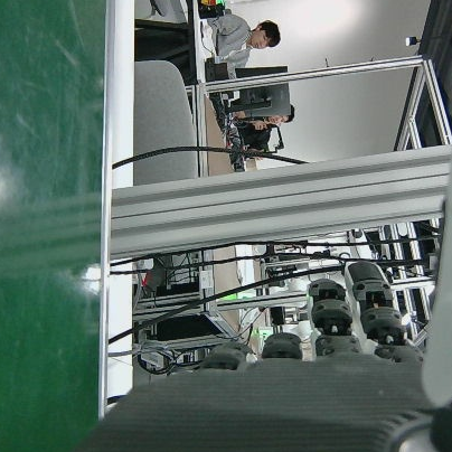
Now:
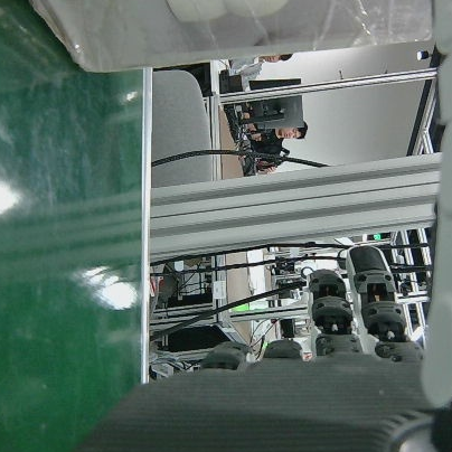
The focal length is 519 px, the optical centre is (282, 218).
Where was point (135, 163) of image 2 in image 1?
[94, 168]
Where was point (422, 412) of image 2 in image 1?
on the gripper
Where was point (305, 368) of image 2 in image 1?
on the gripper
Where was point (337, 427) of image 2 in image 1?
on the gripper
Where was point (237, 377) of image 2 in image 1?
on the gripper
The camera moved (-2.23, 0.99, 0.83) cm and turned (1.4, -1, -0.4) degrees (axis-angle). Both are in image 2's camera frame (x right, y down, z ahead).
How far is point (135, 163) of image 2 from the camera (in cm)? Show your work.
Same point in image 1: (94, 168)
Lens distortion: small
Corrected for the turn = (94, 168) rotated by (-1.4, 1, 0.4) degrees = (105, 180)
Parallax in x = 105 - 135 = -30 px
Pixels from centre = 105 - 282 = -177 px
Depth = (focal length * move right - pixels from centre * move ahead) / parallax = (519 * (-2.23) - (-177) * 0.83) / (-30) = (-1157.37 - (-146.91)) / (-30) = -1010.46 / (-30) = 33.7 cm
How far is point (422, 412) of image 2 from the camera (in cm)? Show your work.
Same point in image 1: it moves with the camera, so can't triangulate
Depth by eye ~ 8.3 cm
